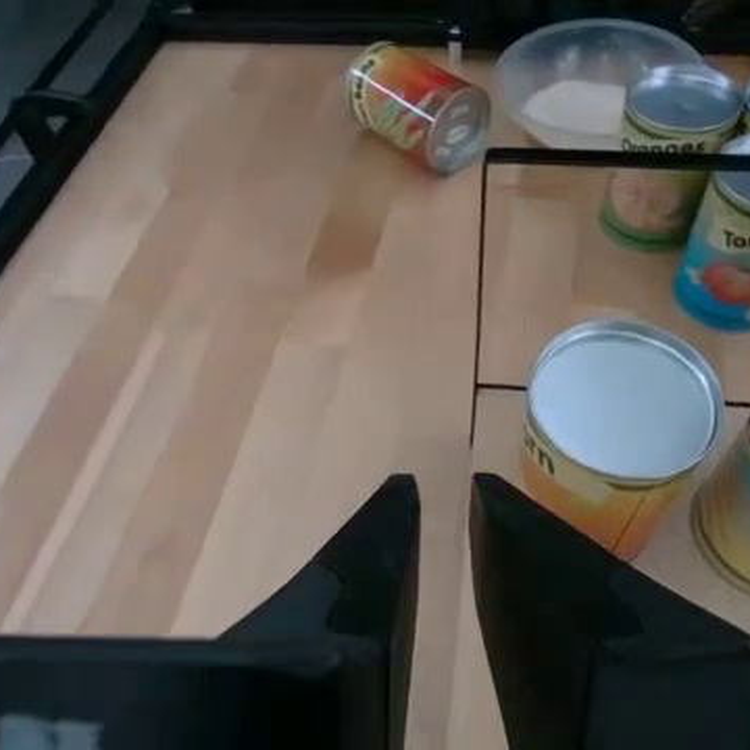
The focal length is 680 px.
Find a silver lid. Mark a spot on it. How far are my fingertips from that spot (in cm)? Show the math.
Where the fingertips would meet: at (439, 499), depth ≈ 11.0 cm
Silver lid: at (684, 101), depth ≈ 40.9 cm
Ahead = object depth - fingertip depth = 40.9 - 11.0 = 29.9 cm
Right of the fingertips ≈ 17.8 cm
Down from the fingertips ≈ -19.0 cm
Straight-line distance = √(ahead² + right² + down²) = √(29.9² + 17.8² + (-19.0)²) = 39.6 cm
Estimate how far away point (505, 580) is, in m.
0.08
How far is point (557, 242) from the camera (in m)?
0.48
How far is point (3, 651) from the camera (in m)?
0.04
